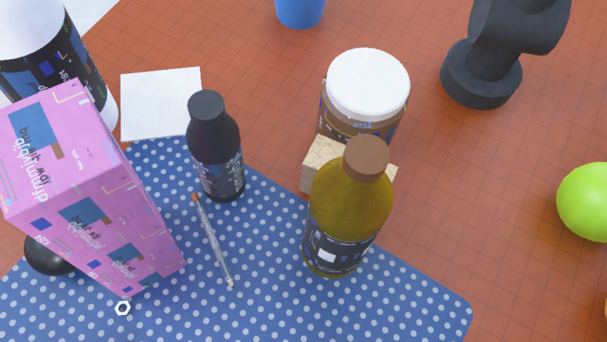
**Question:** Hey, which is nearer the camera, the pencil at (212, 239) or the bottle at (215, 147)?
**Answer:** The bottle.

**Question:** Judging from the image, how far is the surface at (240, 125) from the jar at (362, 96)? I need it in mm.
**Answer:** 171 mm.

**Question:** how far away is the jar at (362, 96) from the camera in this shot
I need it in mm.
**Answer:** 435 mm.

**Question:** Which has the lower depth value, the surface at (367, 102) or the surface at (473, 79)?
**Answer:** The surface at (367, 102).

